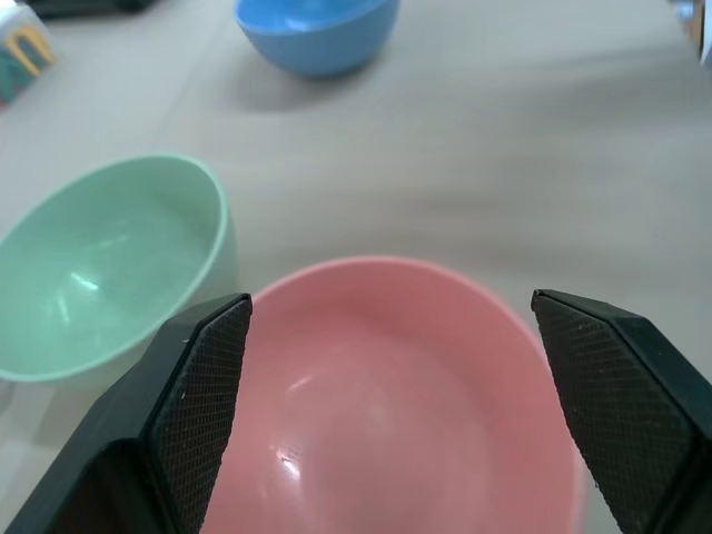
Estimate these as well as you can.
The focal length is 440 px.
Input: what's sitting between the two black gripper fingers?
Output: a pink bowl is between the gripper fingers.
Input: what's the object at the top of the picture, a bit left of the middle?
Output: it's a blue bowl.
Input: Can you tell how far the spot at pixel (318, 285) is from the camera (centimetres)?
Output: 18.8
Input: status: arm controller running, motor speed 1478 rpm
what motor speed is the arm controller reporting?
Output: it's reporting a motor speed of 1478 rpm.
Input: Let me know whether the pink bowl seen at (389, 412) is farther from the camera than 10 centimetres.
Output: yes
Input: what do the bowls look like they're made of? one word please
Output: plastic
